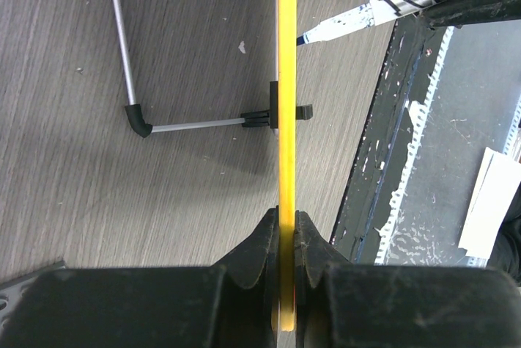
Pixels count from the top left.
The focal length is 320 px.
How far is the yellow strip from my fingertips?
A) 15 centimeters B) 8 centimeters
B
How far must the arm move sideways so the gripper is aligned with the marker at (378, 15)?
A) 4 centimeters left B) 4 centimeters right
B
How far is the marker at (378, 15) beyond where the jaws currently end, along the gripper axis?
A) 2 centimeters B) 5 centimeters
B
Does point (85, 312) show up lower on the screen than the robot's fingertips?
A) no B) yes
B
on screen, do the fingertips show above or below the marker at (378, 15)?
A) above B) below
B
